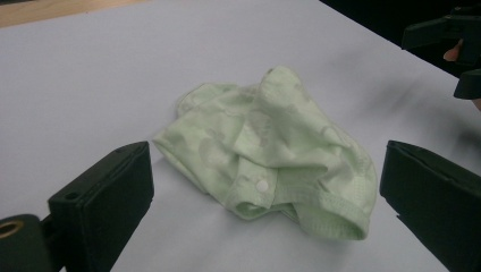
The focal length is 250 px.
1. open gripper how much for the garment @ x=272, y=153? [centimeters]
10 cm
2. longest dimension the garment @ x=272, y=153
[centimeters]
20 cm
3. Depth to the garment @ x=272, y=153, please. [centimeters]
19 cm
